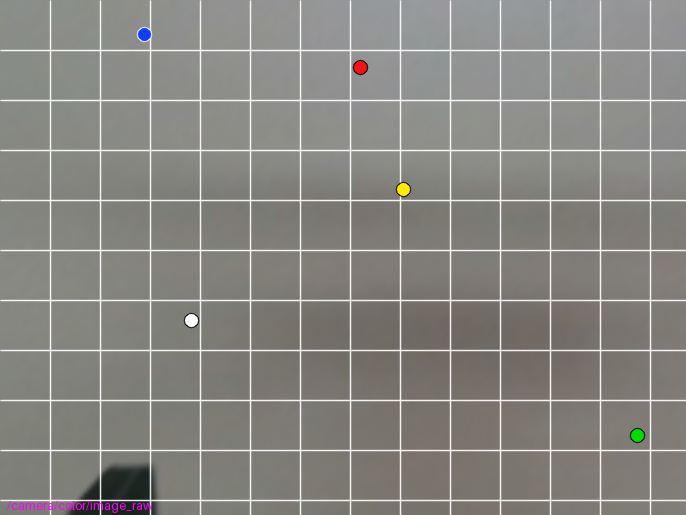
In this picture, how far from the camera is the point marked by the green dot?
The distance between the lens and the point marked by the green dot is 59.9 cm.

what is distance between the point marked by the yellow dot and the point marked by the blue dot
The direct distance between the point marked by the yellow dot and the point marked by the blue dot works out to 18.4 cm.

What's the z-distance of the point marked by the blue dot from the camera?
The point marked by the blue dot appears at a camera distance of 57.5 cm.

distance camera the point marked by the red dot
The point marked by the red dot lies at roughly 56.2 cm from the camera.

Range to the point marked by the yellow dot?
The z-distance from the camera to the point marked by the yellow dot is 57.8 cm.

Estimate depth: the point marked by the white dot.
From the viewpoint of this photo, the point marked by the white dot is 61.9 cm away.

